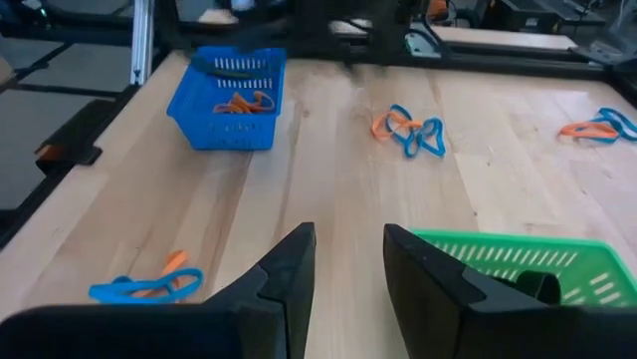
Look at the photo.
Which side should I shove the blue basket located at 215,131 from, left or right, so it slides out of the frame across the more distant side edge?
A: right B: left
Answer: B
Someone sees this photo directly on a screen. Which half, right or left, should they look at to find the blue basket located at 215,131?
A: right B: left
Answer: B
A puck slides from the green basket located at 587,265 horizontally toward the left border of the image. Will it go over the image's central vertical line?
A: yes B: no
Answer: A
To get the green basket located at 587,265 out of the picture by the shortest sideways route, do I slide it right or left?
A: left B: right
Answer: B
